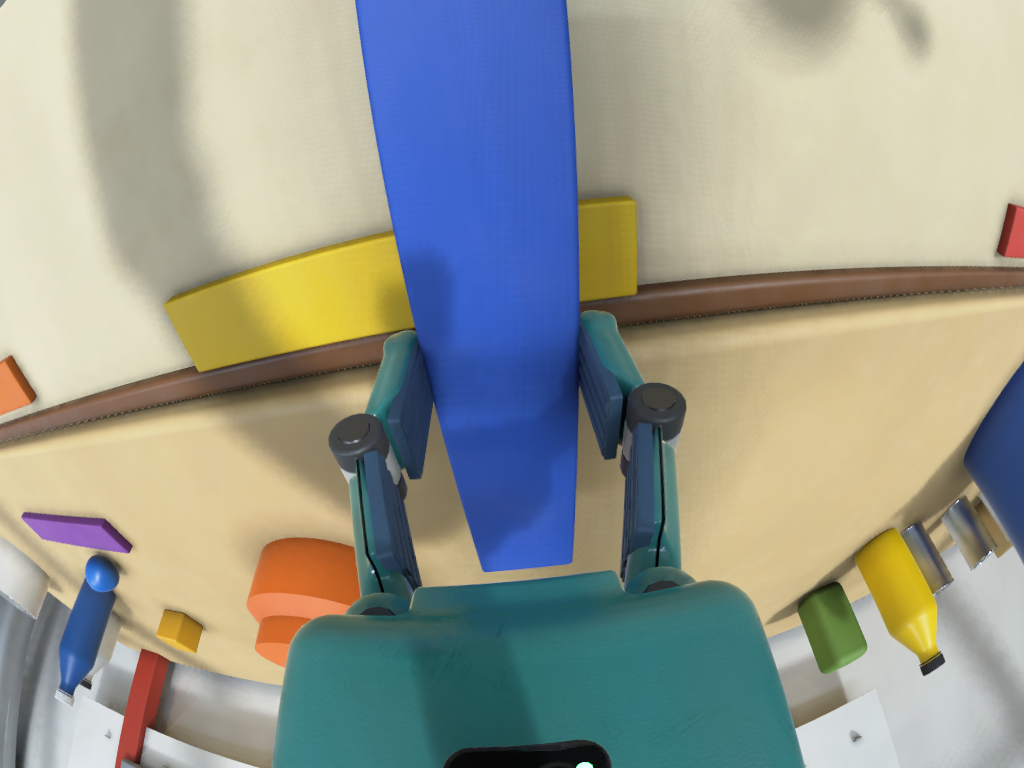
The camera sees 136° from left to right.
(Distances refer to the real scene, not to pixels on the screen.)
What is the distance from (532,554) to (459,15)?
0.22 meters

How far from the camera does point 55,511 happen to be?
0.29 metres

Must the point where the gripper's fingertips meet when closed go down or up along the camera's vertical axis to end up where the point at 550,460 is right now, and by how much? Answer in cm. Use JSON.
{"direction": "down", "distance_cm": 3.3}

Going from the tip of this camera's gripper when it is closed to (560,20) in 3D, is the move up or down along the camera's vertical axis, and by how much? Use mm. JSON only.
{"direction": "up", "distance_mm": 82}

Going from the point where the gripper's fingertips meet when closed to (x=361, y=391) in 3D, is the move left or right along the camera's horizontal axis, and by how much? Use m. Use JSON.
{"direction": "left", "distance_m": 0.076}

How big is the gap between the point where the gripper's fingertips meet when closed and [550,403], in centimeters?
2.2

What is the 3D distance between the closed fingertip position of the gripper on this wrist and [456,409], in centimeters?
2.3

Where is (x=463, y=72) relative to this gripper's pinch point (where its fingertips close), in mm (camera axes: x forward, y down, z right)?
(-54, -70, -9)

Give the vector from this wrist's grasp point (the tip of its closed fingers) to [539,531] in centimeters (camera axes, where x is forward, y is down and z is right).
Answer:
(6.0, 7.4, 1.6)

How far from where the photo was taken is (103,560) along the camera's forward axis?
0.33 m

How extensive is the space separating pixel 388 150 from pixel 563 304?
6.5 centimetres

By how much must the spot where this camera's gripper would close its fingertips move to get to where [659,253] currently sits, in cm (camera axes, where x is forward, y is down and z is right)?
(7.1, -6.4, 7.9)

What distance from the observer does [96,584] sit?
311 mm

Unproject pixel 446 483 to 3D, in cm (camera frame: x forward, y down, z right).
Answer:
(26.0, 6.2, -4.1)

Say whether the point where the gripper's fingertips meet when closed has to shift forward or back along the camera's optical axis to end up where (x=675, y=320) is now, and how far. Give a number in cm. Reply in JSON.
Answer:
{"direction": "forward", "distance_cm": 8.8}

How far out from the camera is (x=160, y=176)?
0.15m

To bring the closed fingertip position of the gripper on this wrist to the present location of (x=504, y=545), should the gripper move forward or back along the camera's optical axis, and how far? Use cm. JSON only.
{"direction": "forward", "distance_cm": 6.7}

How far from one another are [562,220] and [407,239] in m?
0.04

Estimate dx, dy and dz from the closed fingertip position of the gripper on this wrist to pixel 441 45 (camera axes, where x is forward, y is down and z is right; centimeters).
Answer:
(-5.8, -7.6, -1.4)

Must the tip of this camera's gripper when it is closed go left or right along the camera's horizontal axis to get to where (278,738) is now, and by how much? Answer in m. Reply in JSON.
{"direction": "left", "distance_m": 0.028}
